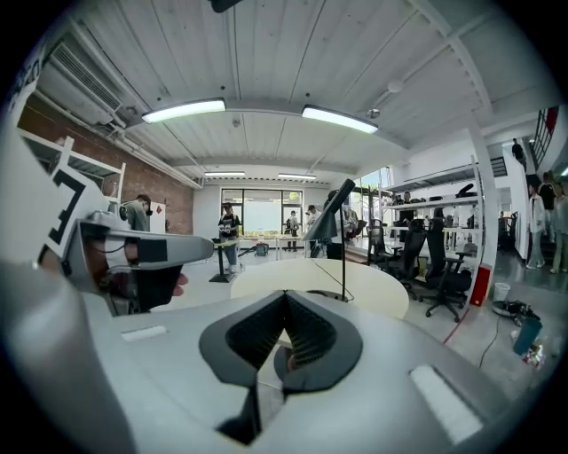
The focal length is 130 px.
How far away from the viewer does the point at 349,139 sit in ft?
6.552

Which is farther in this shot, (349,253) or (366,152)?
(349,253)

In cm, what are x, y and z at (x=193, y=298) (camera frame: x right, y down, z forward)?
(-119.2, 91.7, 138.7)

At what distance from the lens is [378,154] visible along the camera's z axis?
232.0 cm

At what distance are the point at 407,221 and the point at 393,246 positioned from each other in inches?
24.57

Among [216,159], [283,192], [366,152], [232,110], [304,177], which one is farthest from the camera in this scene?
[283,192]

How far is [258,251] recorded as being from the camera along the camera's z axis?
3568 millimetres

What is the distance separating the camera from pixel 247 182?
3916mm

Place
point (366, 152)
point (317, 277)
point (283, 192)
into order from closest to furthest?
point (317, 277) → point (366, 152) → point (283, 192)

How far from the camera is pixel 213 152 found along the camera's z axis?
2.414 meters

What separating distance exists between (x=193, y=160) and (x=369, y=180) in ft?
18.038

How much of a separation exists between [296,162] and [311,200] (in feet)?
4.966

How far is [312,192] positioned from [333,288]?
3878mm

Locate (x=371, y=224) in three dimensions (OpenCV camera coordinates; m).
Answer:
(1.276, -0.028, 1.820)

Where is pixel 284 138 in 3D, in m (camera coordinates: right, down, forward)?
(-0.036, -1.555, 2.119)

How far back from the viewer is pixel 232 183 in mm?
3887

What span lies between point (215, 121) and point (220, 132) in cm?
26.7

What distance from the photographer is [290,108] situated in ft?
4.292

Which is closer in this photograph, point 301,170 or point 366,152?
point 366,152

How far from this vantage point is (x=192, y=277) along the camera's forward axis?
199.0cm

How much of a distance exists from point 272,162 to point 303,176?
838 mm

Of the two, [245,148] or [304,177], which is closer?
[245,148]

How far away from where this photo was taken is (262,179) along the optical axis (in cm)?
394.0
